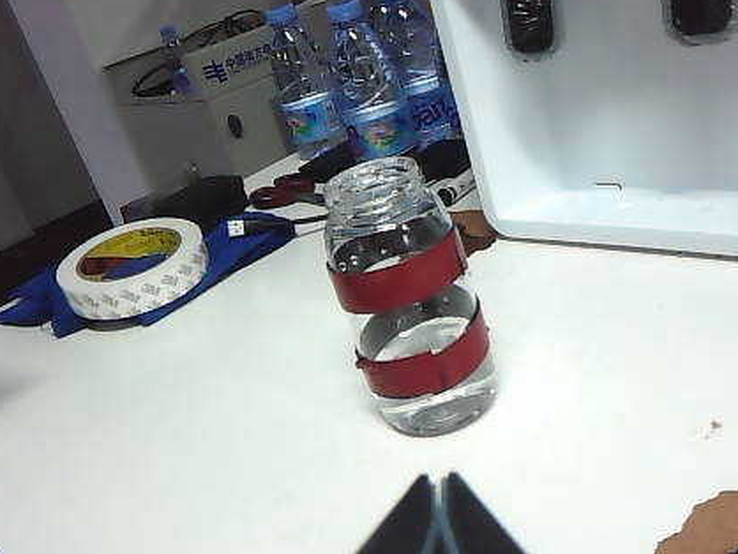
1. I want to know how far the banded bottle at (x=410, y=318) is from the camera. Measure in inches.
Close to 14.6 inches.
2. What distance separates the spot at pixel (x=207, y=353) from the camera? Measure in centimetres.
Estimated at 56.6 centimetres.
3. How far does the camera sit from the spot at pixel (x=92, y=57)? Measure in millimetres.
About 2399 millimetres from the camera.
